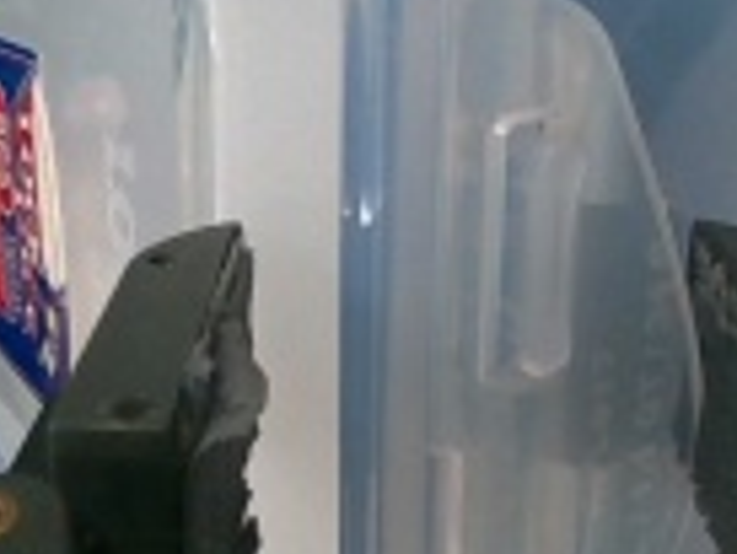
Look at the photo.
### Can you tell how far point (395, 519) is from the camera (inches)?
3.6 in.

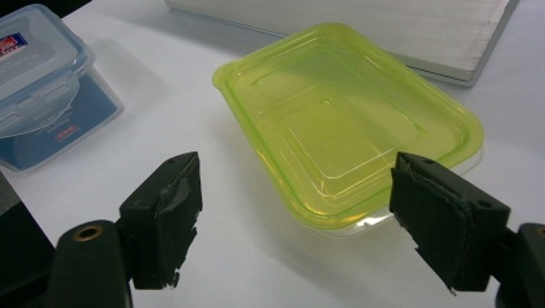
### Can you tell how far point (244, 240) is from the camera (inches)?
7.3 in.

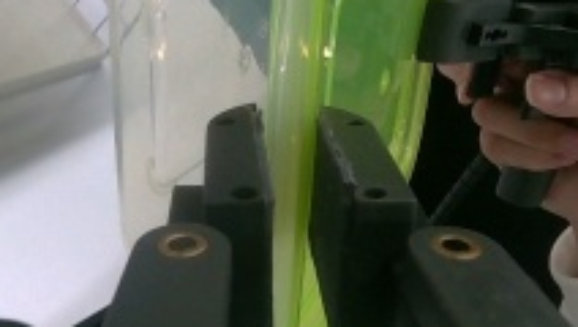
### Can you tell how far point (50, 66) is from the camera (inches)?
15.0 in.

